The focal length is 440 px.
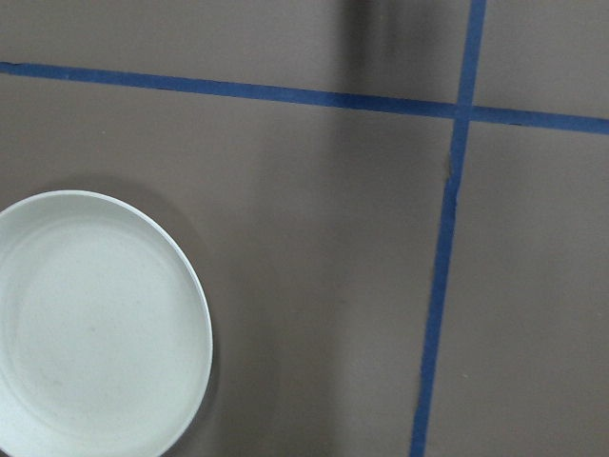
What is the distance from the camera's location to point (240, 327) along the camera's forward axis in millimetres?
331

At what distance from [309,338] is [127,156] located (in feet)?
0.638

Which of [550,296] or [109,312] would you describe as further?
[109,312]

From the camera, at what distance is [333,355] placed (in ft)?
1.052

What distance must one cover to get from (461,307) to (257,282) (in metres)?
0.147

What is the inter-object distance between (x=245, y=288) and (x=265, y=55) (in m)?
0.171

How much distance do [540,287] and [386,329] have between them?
109 millimetres

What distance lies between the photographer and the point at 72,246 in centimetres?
33.5

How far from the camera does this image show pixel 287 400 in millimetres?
327

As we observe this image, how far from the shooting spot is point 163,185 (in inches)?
13.15

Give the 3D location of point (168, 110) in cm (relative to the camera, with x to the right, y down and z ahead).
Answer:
(-10.3, -8.7, 33.0)

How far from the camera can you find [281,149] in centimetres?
32.0

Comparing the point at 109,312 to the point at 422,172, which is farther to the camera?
the point at 109,312

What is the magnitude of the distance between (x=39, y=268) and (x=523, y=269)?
1.173ft

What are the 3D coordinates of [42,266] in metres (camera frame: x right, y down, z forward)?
(-0.203, 0.030, 0.339)

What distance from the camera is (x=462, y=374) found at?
31.0 cm

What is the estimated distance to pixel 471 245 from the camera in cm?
30.6

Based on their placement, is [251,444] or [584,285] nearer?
[584,285]

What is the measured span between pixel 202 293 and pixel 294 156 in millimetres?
118

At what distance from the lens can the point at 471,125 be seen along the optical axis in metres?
0.303

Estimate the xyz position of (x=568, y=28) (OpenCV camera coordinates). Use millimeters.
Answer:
(176, -134, 294)
